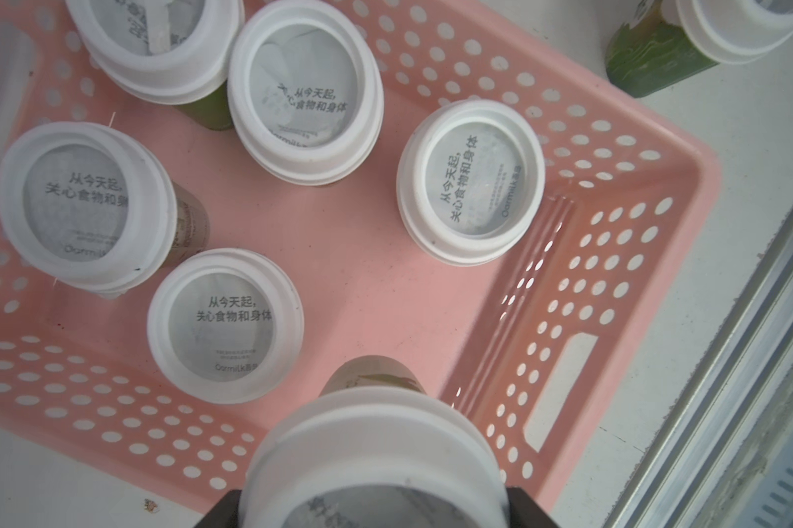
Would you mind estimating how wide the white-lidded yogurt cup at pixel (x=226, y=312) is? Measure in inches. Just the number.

2.9

